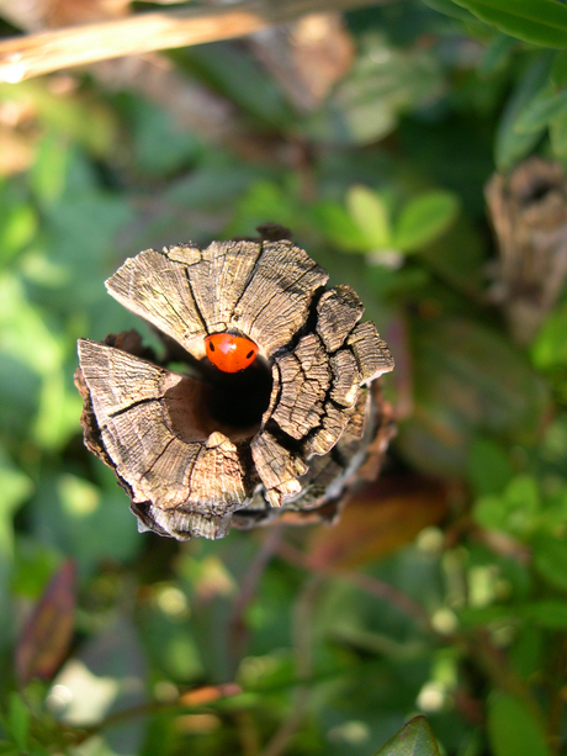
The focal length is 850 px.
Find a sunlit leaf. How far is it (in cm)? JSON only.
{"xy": [512, 110], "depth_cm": 13.3}
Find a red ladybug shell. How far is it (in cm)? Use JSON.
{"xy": [229, 352], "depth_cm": 8.9}
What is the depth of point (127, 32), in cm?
11.4
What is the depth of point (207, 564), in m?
0.177
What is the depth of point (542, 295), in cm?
15.3
